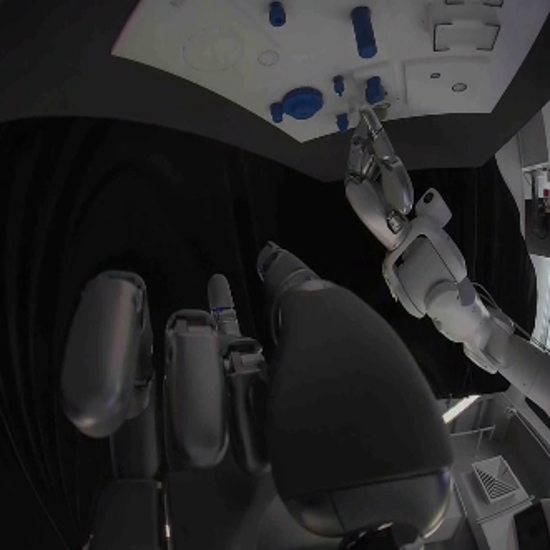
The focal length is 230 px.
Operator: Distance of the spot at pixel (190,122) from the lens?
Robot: Around 12.8 inches
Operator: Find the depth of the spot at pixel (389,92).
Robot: Around 10.4 inches
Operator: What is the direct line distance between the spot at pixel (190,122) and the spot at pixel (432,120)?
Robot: Around 17.3 inches
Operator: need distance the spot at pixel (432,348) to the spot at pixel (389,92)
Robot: Around 45.9 inches
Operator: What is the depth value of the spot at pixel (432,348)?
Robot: Around 40.2 inches
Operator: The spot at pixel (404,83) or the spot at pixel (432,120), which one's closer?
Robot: The spot at pixel (404,83)
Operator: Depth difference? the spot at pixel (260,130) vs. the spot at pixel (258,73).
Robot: Around 6.6 inches
